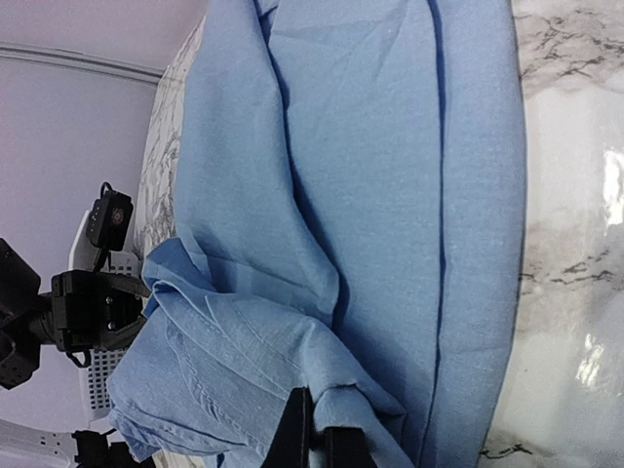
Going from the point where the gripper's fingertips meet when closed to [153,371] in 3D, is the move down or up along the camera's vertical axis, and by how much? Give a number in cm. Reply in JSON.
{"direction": "down", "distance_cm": 2.1}

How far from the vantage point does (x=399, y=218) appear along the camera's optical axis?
0.347 ft

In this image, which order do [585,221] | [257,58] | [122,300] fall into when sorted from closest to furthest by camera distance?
1. [585,221]
2. [257,58]
3. [122,300]

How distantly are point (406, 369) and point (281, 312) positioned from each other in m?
0.052

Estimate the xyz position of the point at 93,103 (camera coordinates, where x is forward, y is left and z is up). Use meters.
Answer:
(0.611, 0.470, 0.285)

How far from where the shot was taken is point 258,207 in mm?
164

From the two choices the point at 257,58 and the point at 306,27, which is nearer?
the point at 306,27

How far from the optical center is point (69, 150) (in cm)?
58.9

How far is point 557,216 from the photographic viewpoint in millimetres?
65

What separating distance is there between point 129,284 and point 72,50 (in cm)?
62.7

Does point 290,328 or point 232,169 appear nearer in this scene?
point 290,328

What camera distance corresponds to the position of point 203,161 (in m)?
0.216

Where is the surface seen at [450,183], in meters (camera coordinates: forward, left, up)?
(0.092, -0.043, 0.014)

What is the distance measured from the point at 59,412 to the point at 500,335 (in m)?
0.845

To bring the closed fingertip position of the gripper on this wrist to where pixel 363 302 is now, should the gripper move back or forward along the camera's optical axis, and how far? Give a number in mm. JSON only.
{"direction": "forward", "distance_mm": 21}

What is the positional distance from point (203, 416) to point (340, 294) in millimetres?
90

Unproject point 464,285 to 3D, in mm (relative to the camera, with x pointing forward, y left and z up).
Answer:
(85, -44, -15)

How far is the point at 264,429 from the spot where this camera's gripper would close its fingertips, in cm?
4.1

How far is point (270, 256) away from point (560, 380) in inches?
4.92

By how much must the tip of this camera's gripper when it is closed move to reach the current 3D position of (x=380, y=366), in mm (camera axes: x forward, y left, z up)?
(11, -25, 7)

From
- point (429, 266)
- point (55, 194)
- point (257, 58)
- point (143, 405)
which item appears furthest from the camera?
point (55, 194)

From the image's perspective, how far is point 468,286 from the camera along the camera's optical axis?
8.4 cm

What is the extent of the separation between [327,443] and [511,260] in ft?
0.206

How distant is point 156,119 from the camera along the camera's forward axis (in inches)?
21.83

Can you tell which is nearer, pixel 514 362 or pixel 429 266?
pixel 514 362

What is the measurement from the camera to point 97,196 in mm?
633

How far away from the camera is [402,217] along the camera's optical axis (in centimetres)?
10.5
